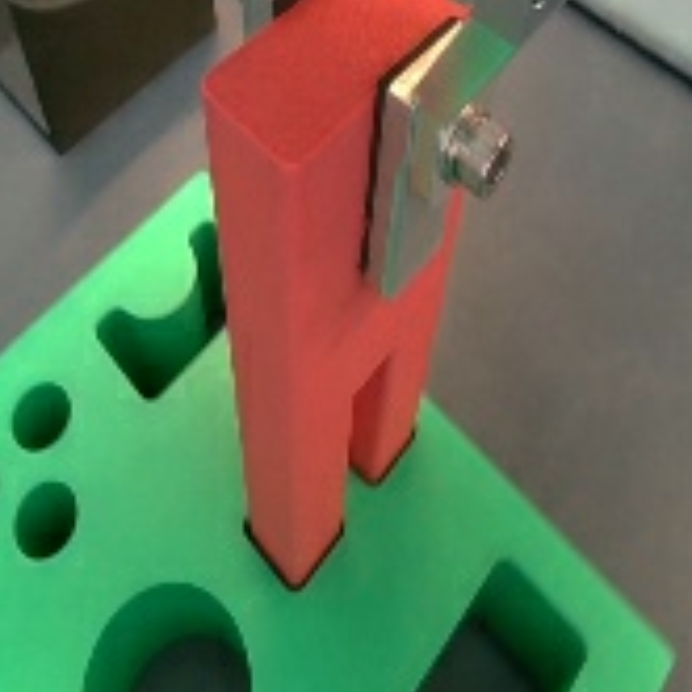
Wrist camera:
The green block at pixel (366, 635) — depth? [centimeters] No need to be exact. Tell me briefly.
The green block at pixel (366, 635) is at a depth of 21cm.
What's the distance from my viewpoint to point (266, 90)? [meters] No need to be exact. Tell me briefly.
Relative to the camera, point (266, 90) sits at a depth of 0.11m.
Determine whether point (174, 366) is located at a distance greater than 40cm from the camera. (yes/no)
No.
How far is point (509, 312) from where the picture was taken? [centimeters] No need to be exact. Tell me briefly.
The camera is separated from point (509, 312) by 33cm.
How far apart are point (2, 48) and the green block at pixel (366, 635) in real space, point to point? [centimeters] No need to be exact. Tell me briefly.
Measured in 3D, the distance from point (2, 48) to the green block at pixel (366, 635) is 34cm.
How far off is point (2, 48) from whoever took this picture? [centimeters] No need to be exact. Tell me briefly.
Looking through the camera, point (2, 48) is about 38cm away.
